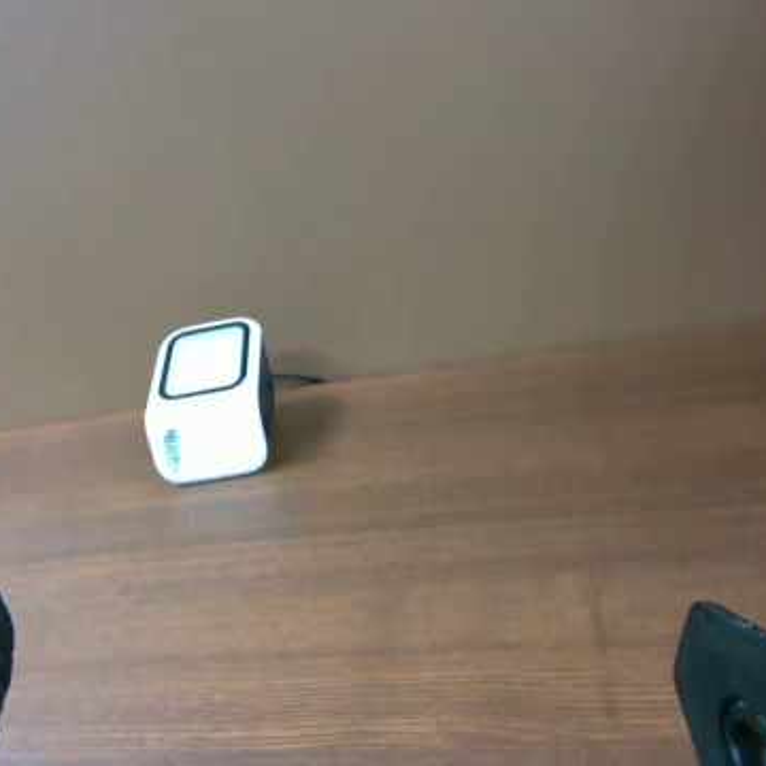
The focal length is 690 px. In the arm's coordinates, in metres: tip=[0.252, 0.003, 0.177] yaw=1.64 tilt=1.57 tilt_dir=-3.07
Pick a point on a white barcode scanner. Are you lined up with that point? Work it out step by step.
White barcode scanner: at (211, 396)
Spot straight below the gripper: below the picture
Offset right in the picture ≈ -0.131 m
Offset up in the picture ≈ 0.392 m
Picture right, in the arm's axes = (cos(yaw), sin(yaw)) = (cos(1.64), sin(1.64)) = (-0.069, 0.998)
Picture up, in the arm's axes = (-sin(yaw), cos(yaw)) = (-0.998, -0.069)
Move = offset right · picture right + offset up · picture up = -0.131 · (-0.069, 0.998) + 0.392 · (-0.998, -0.069) = (-0.382, -0.158) m
New position = tip + move = (0.252, 0.003) + (-0.382, -0.158) = (-0.130, -0.155) m
Length of the move = √((-0.382)² + (-0.158)²) = 0.413 m
Lined up (within 0.02 m)? 0.413 ≥ 0.02, so no
